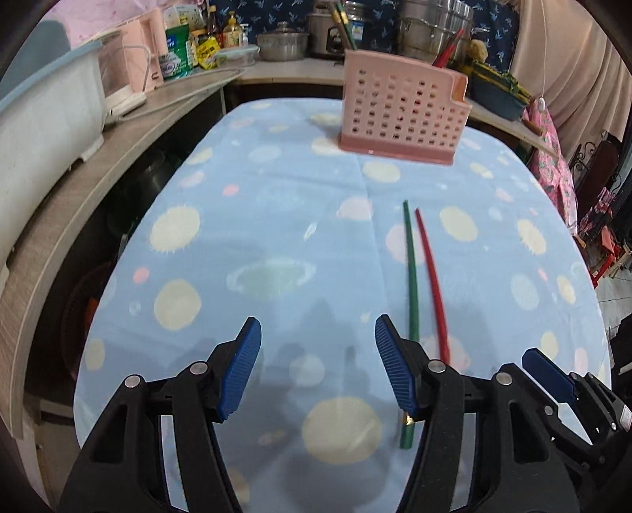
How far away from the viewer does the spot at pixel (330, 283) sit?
approx. 19.7 cm
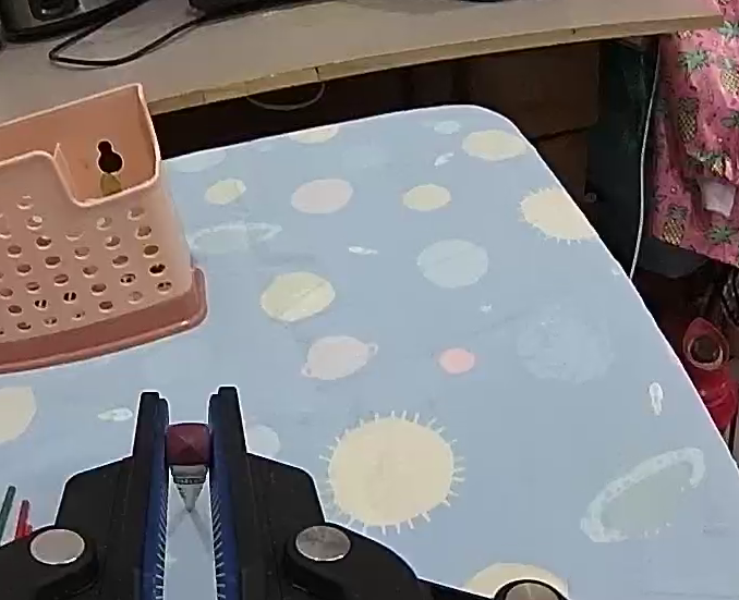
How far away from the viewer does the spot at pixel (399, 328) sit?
approx. 39.8 cm
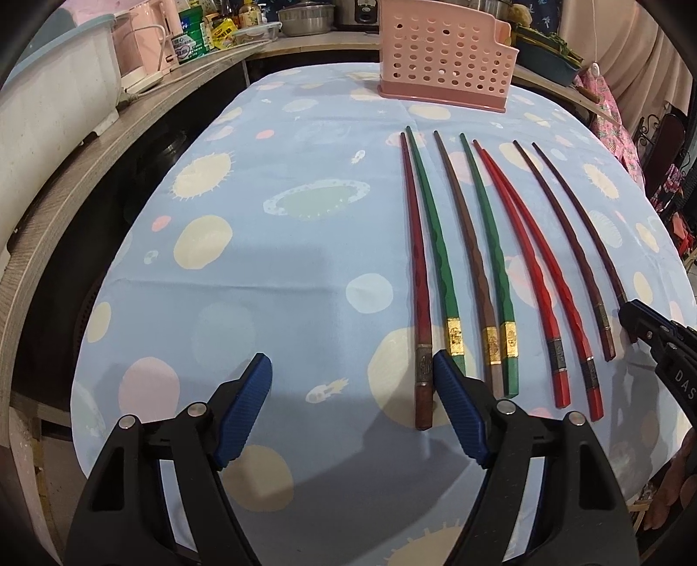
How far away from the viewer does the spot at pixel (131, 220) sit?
approx. 41.8 cm
